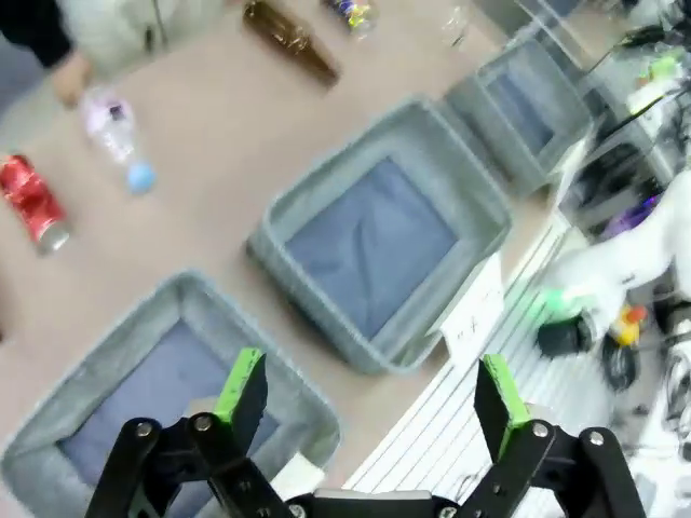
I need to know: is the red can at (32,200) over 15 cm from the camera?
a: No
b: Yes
b
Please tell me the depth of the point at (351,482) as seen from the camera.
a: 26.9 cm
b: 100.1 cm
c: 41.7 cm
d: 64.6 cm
c
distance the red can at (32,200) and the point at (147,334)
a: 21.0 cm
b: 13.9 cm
a
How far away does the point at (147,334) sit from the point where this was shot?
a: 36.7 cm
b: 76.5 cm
a
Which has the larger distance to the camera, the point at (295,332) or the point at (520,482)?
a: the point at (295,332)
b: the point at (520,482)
a
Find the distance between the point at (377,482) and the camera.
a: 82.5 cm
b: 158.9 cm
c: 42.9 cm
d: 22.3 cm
c
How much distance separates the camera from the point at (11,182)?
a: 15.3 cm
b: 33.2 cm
b
